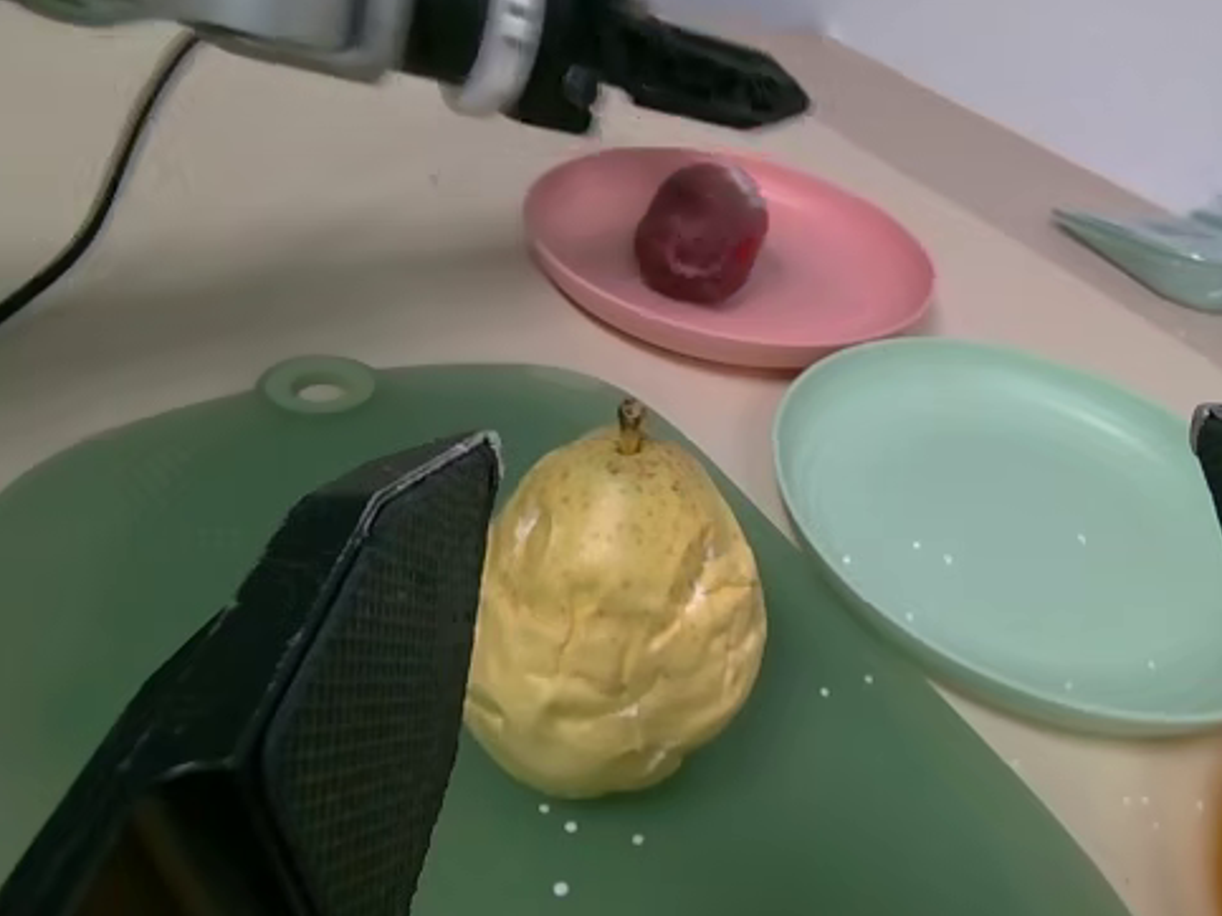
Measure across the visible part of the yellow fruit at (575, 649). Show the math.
True span ≈ 7.0 cm
Opposite edges: (483, 742), (724, 501)
Span in pixels = √((724 - 483)² + (742 - 501)²) = 341 px
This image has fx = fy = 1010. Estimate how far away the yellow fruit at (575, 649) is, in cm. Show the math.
Distance from the camera = focal length × true span / span in pixels = 1010 × 7.0 / 341 = 20.7 cm
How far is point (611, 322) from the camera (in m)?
0.407
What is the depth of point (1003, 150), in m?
0.749
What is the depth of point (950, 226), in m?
0.593
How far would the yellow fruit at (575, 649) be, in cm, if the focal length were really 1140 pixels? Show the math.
Distance from the camera = focal length × true span / span in pixels = 1140 × 7.0 / 341 = 23.4 cm
